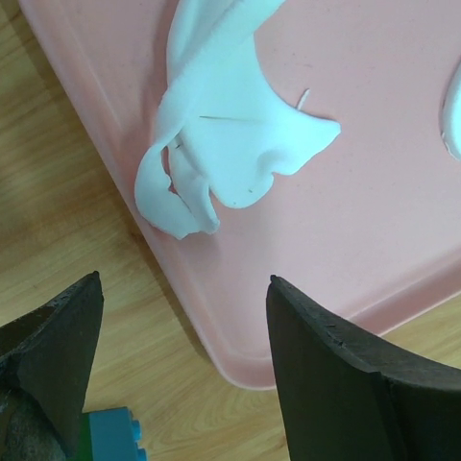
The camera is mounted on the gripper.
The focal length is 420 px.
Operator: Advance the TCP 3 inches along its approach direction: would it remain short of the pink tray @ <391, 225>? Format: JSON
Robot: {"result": false}
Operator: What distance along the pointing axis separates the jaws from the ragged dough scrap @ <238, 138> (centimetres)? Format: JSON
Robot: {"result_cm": 3.6}
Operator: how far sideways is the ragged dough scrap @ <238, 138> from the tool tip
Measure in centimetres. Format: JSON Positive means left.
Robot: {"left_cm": -1.9}
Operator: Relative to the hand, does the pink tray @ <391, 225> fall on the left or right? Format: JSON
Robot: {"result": "right"}
